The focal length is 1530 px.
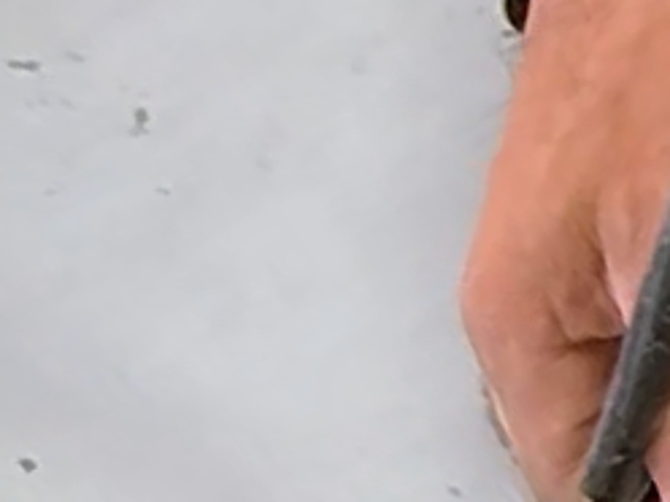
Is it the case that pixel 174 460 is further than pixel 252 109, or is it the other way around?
pixel 252 109

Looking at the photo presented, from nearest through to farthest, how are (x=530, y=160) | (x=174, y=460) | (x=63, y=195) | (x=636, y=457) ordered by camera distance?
(x=636, y=457)
(x=530, y=160)
(x=174, y=460)
(x=63, y=195)

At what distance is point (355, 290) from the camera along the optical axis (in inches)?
20.90

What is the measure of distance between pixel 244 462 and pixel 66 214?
0.386ft

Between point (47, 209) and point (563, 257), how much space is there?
306 mm

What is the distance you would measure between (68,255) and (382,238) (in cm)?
10.8

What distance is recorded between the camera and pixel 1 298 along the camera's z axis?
531 mm

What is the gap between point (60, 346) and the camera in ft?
1.700

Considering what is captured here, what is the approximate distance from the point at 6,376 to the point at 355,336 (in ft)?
0.375

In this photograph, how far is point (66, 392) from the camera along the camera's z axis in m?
0.510

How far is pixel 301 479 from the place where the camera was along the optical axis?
1.604 ft

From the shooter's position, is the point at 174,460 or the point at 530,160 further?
the point at 174,460

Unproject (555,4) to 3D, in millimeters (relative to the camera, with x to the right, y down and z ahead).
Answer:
(42, -48, 293)

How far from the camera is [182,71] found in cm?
58.3

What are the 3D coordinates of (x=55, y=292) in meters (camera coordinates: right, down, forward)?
(-0.094, 0.014, 0.531)

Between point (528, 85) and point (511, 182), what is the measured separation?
0.065ft

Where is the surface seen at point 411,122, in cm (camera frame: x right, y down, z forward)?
(2.9, -4.7, 56.5)

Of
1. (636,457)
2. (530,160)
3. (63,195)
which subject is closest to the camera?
(636,457)

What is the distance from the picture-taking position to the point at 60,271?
537mm

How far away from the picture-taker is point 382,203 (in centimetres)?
55.0

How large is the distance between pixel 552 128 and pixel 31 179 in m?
0.312

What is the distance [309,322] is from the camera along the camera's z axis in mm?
524
